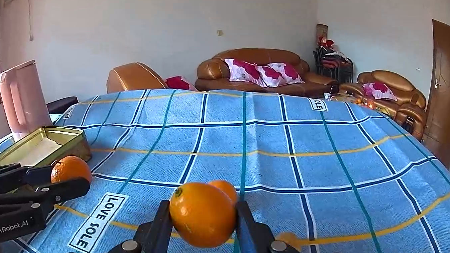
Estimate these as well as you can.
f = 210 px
### the small orange near (202, 212), width
Around 34 mm.

### Which of the blue cloth or the small orange near (202, 212) is the shorter distance from the camera?
The small orange.

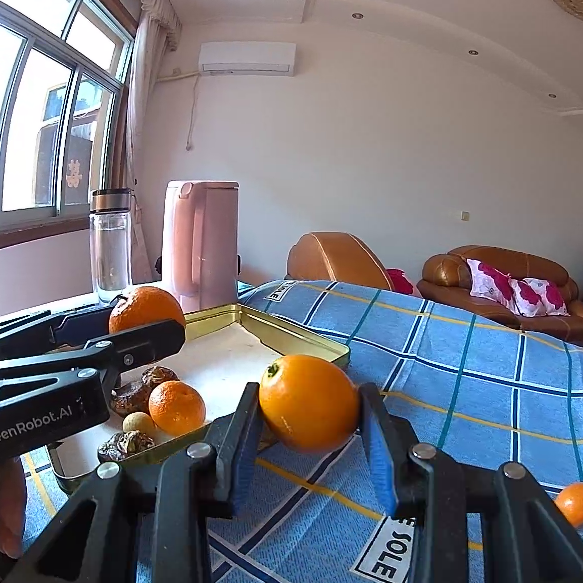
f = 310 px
### Which of the blue checked cloth or the small orange near (308, 399) is the shorter distance from the camera?
The small orange.

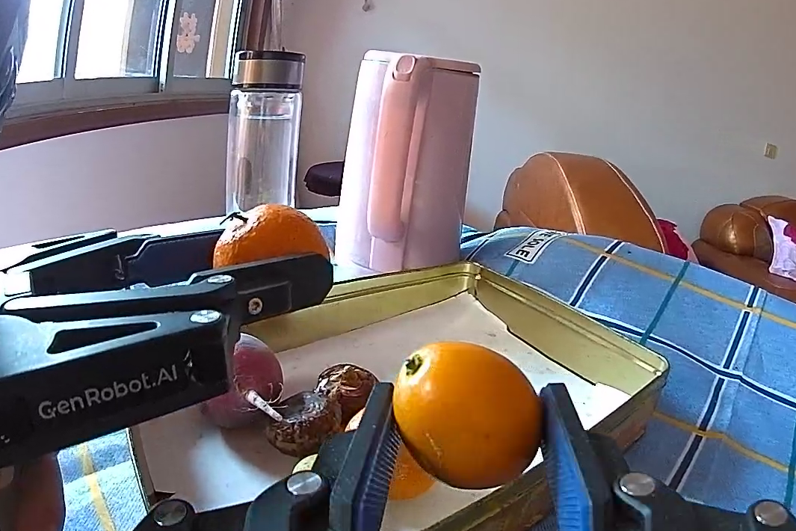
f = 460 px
### Which of the smooth yellow-orange oval fruit near (466, 408) or the small orange near (267, 229) is the shorter distance from the camera?
The smooth yellow-orange oval fruit.

